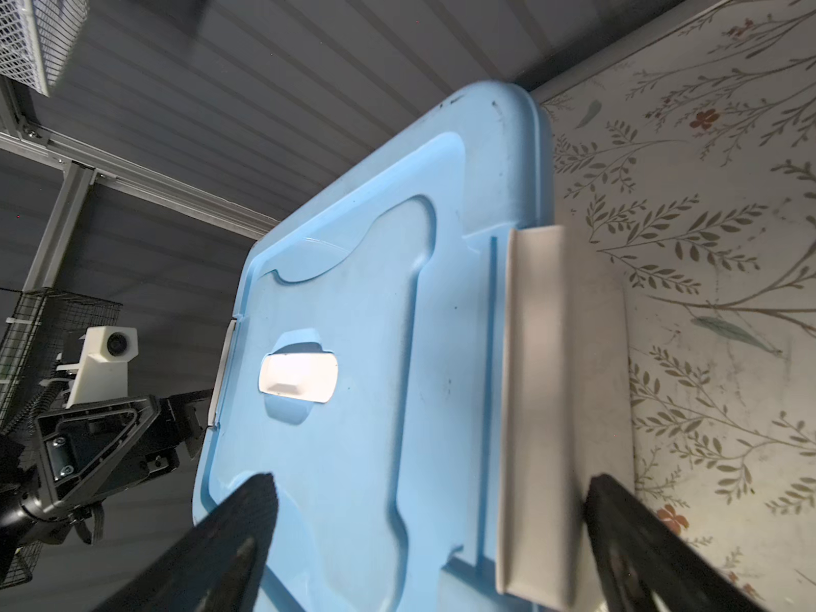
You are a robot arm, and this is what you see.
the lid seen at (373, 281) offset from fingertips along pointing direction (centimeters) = 9.1
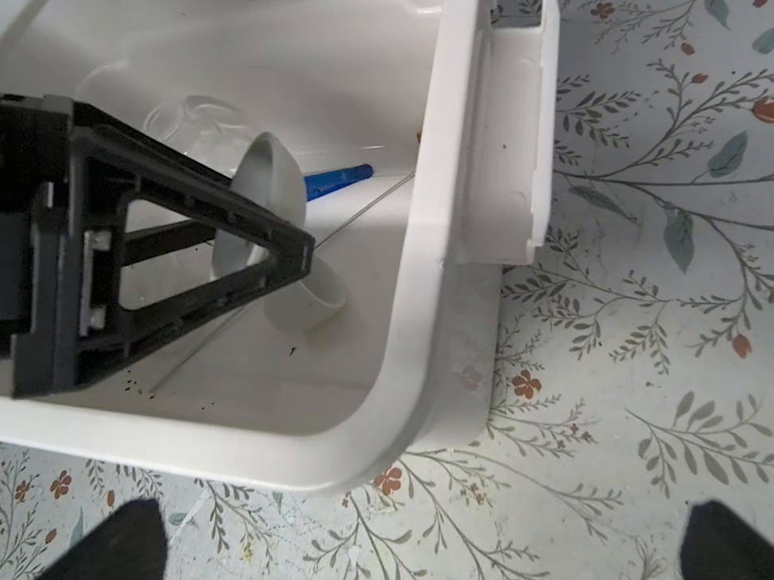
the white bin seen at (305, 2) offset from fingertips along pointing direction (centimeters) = 25.3
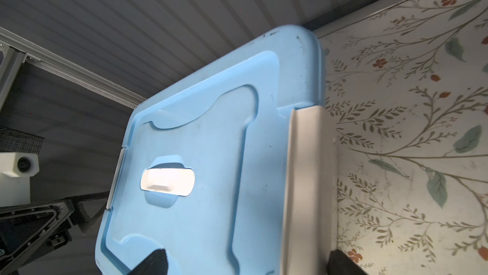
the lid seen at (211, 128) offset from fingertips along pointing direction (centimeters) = 9.7
